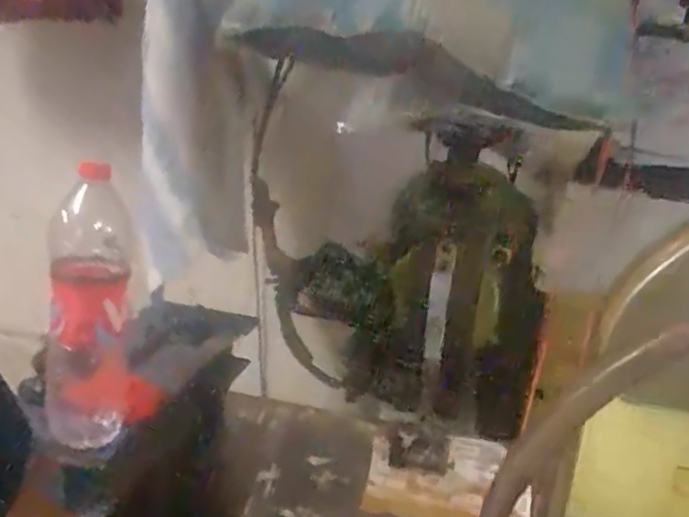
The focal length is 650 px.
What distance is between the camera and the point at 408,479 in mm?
886

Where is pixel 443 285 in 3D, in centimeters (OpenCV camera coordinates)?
(13.3, 3.6, 87.8)

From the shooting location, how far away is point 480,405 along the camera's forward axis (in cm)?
90.3

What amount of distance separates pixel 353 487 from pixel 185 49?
77.5 cm

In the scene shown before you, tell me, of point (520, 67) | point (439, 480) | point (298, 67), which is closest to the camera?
point (520, 67)

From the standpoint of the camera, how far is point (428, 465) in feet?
2.94

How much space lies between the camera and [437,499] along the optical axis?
0.87 m

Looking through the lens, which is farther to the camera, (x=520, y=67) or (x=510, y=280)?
(x=510, y=280)

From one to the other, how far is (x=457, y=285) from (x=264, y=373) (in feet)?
2.56

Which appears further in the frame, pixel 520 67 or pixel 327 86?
pixel 327 86

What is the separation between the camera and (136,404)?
33.41 inches

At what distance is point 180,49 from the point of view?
3.732ft

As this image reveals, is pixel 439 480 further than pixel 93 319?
Yes

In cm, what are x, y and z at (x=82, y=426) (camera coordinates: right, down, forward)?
(-30.5, 19.6, 76.4)

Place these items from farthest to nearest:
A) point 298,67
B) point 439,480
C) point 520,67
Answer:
1. point 298,67
2. point 439,480
3. point 520,67

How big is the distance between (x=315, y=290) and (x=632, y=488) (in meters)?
0.48

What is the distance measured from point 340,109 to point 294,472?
52.0 cm

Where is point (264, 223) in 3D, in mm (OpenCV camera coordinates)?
(-118, -52, 961)

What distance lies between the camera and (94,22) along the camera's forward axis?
1.22 m

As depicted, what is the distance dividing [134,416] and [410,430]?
1.236 ft

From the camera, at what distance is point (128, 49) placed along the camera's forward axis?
3.887 ft

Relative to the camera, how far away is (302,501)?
34.88 inches

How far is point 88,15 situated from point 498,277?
90.7 cm
